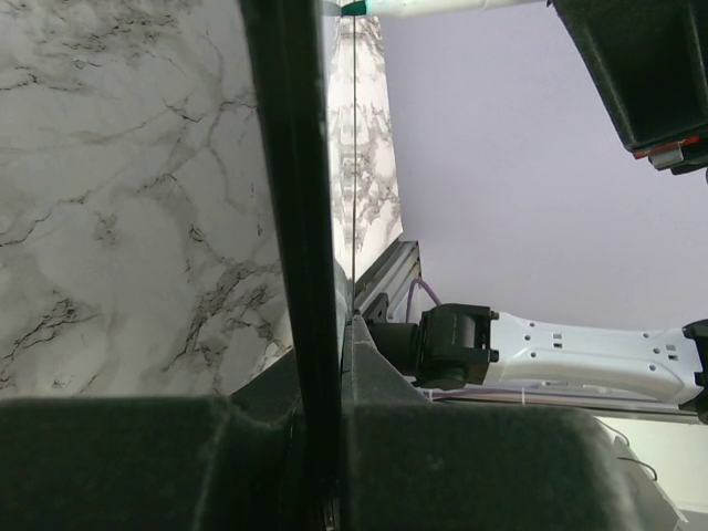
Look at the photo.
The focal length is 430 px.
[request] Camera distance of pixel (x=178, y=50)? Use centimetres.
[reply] The distance from the camera to pixel (x=178, y=50) is 24.7 centimetres.
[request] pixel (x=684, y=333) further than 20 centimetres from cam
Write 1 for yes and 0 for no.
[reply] 1
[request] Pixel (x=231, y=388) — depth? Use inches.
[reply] From where the picture was taken, pixel (x=231, y=388) is about 11.4 inches away.
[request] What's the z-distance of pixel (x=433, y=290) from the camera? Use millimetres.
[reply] From the lens, pixel (x=433, y=290) is about 794 millimetres away.
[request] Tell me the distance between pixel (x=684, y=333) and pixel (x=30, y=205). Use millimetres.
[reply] The straight-line distance between pixel (x=684, y=333) and pixel (x=30, y=205) is 525 millimetres.
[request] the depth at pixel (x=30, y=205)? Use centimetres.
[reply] In camera coordinates, pixel (x=30, y=205) has a depth of 17.0 centimetres.
